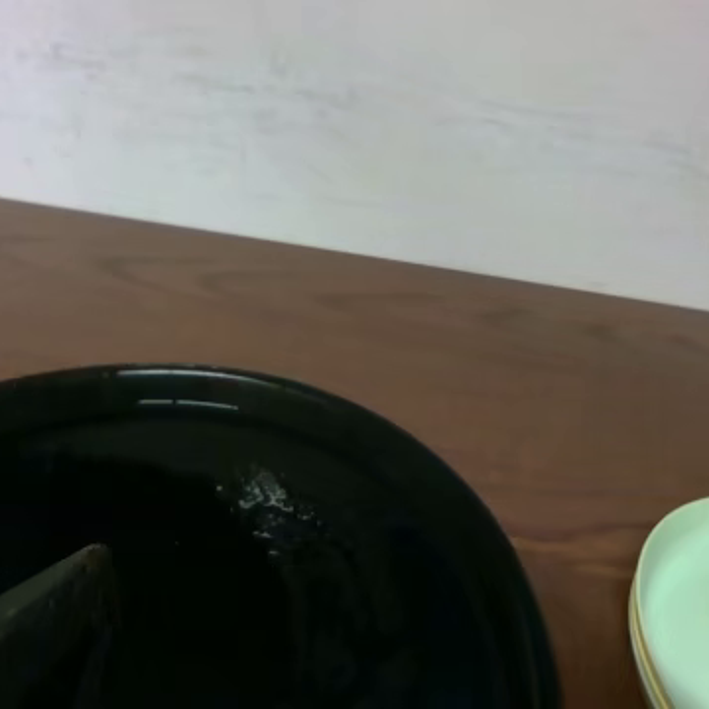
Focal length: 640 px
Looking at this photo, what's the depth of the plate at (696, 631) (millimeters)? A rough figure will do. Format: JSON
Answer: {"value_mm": 286}
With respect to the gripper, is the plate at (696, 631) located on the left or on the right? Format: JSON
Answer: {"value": "right"}
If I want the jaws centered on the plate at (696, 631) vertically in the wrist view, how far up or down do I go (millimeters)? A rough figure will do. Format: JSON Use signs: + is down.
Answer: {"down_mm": 162}
